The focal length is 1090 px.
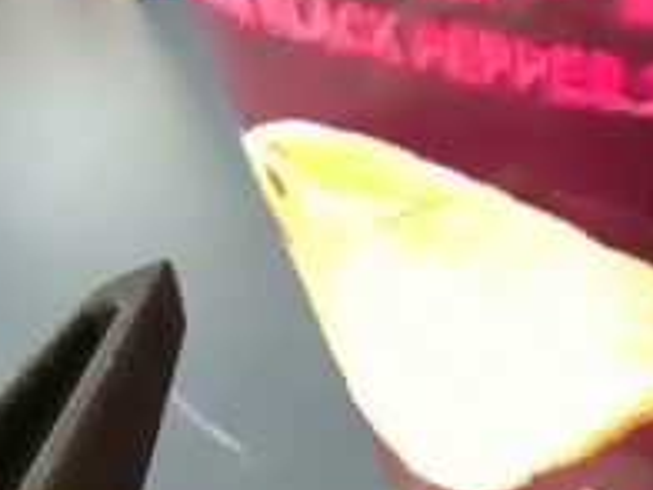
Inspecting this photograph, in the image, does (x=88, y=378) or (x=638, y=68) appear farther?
(x=88, y=378)

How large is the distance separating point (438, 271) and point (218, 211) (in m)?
0.187

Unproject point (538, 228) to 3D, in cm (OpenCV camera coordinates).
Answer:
(1.2, -0.1, 6.3)

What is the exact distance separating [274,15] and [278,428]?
15.3cm

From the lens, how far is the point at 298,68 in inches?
2.56

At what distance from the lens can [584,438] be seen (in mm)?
73

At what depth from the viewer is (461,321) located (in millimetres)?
72

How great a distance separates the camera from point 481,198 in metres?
0.063

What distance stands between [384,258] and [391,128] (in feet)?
0.038

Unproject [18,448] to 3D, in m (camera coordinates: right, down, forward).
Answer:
(-0.026, 0.018, 0.100)

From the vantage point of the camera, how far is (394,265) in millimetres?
72

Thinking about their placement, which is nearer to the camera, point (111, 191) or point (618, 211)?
point (618, 211)

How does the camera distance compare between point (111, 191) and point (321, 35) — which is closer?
point (321, 35)

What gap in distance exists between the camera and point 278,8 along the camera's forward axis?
6.3cm

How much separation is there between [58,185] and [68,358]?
17.4 cm

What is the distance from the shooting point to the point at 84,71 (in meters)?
0.309

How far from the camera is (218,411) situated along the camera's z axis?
21.5 cm
